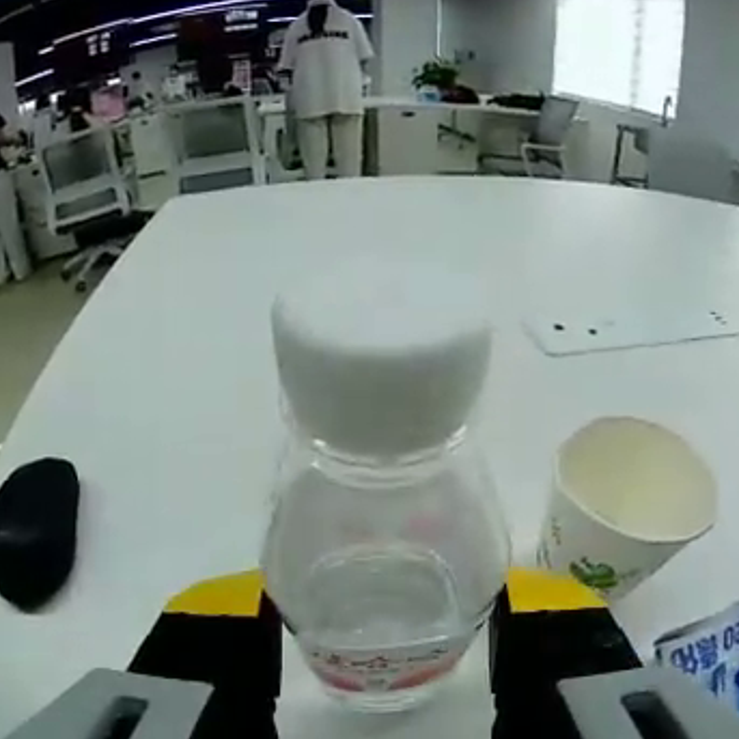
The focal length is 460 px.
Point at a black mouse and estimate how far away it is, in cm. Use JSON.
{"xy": [33, 511], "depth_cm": 19.3}
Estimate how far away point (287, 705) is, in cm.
15.2
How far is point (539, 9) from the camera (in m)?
2.988
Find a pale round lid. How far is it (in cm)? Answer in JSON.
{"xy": [382, 343], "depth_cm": 5.9}
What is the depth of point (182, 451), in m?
0.268
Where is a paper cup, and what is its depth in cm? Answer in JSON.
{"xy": [632, 500], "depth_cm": 15.4}
